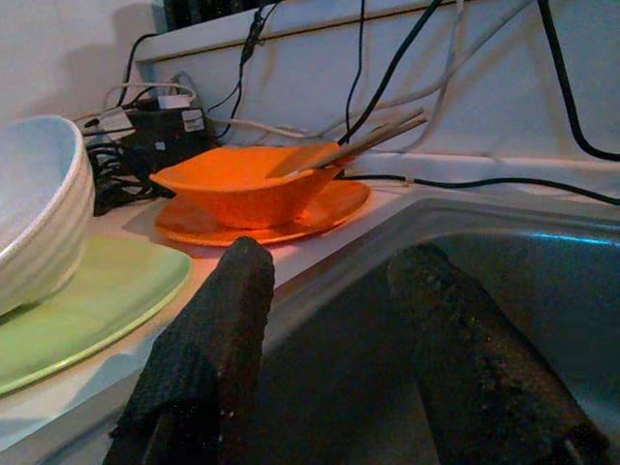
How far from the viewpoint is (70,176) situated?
21.1cm

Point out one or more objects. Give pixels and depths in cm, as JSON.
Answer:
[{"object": "orange plate", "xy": [319, 208], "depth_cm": 38.4}]

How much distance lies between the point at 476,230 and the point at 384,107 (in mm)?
197

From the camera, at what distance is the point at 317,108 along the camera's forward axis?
0.523 meters

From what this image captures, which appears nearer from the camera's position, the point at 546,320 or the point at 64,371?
the point at 64,371

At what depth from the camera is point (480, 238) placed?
336 millimetres

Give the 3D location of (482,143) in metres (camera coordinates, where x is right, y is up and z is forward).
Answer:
(0.190, 0.092, 0.420)

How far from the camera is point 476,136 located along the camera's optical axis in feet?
1.379

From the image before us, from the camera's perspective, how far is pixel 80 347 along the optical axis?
203 mm

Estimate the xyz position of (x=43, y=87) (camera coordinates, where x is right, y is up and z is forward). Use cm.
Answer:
(-45.8, 24.0, 65.6)

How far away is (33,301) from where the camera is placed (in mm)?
228

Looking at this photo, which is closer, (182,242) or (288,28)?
(182,242)

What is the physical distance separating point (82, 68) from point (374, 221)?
0.634 metres

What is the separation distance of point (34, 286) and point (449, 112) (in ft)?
1.335

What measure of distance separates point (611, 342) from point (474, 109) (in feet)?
0.820

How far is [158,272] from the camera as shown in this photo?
0.279m

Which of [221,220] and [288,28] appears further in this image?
[288,28]

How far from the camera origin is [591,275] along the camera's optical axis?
1.002 feet
